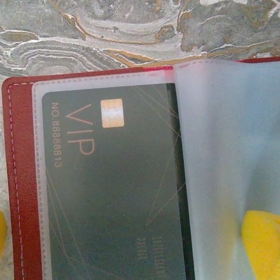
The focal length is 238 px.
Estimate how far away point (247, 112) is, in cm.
9.8
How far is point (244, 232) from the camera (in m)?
0.092
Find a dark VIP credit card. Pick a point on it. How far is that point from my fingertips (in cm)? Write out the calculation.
Where the fingertips would meet: at (122, 224), depth ≈ 9.3 cm
Dark VIP credit card: at (117, 196), depth ≈ 9.5 cm
Forward = object depth − fingertip depth = 9.5 − 9.3 = 0.2 cm
Right of the fingertips ≈ -0.2 cm
Down from the fingertips ≈ -1.1 cm
Total distance = √(forward² + right² + down²) = √(0.2² + (-0.2)² + (-1.1)²) = 1.1 cm
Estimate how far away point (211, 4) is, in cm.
10.7
